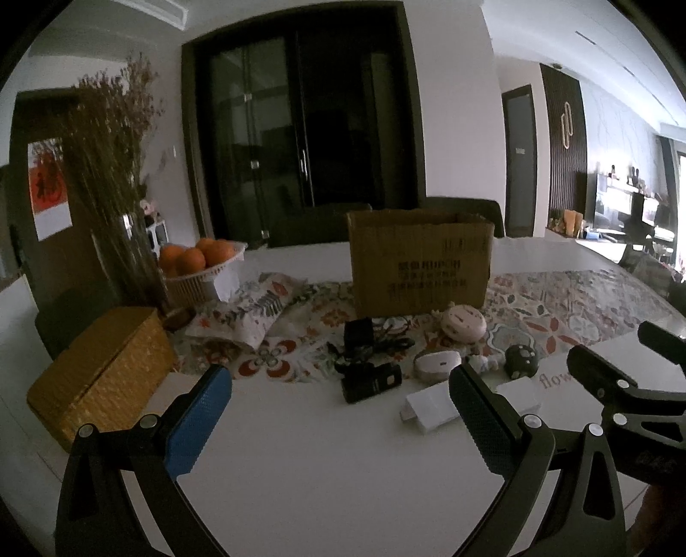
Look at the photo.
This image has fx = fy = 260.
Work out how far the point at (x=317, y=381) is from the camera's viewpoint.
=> 31.6 cm
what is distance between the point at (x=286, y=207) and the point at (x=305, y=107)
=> 70.5 cm
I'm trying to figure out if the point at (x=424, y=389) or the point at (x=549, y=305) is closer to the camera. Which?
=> the point at (x=424, y=389)
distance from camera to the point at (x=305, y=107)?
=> 139.3 cm
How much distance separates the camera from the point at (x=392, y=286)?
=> 39.8 cm
